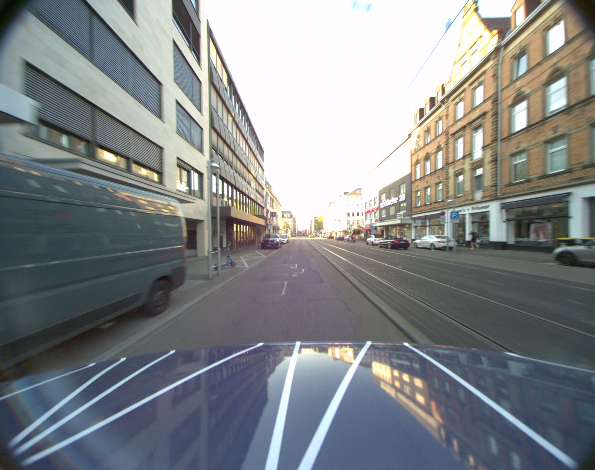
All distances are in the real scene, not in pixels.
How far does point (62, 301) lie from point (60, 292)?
0.13m

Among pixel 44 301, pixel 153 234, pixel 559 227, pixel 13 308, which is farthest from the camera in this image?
pixel 559 227

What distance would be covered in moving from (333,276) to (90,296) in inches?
270

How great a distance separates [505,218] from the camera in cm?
1682

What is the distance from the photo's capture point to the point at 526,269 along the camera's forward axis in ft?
30.9

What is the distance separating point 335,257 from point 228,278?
747 centimetres

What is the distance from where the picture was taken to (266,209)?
40142mm

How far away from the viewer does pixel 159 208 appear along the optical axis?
427cm

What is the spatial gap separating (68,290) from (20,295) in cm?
45

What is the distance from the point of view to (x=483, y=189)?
18.5 meters

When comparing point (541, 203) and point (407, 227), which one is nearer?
point (541, 203)

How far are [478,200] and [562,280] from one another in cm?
1451

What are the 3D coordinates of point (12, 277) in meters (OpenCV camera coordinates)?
(-2.79, 0.39, 2.04)

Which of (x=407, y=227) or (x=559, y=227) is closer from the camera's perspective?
(x=559, y=227)

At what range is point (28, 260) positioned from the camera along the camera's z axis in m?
2.14

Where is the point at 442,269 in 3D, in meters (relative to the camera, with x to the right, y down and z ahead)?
(6.10, 1.37, 8.84)

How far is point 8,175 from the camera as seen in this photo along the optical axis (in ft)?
6.90

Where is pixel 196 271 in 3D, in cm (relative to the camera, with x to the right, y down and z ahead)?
(-481, 160, 986)

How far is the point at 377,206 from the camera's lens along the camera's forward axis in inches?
1769

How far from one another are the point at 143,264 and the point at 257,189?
3024 cm

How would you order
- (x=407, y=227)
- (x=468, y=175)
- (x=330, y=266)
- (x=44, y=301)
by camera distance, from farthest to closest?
1. (x=407, y=227)
2. (x=468, y=175)
3. (x=330, y=266)
4. (x=44, y=301)

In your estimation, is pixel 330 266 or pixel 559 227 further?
pixel 559 227

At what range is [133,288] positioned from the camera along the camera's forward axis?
11.5 ft
